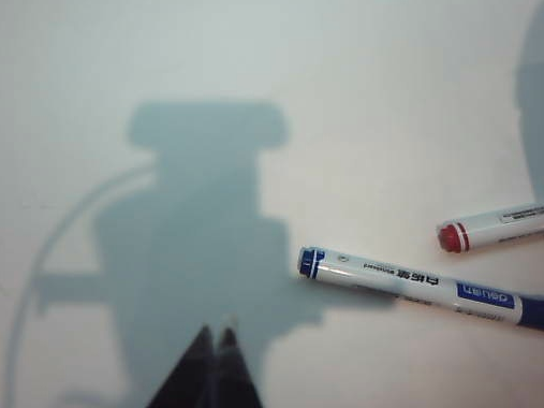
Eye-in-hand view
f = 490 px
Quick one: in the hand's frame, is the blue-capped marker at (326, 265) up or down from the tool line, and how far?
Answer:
For the arm to point straight at the blue-capped marker at (326, 265), its up/down shift in the gripper's own frame is 9.6 cm down.
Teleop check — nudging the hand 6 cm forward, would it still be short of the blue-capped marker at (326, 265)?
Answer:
Yes.
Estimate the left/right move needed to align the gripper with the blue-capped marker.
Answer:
The sideways correction needed to align the end effector with the blue-capped marker is 4.1 cm to the right.
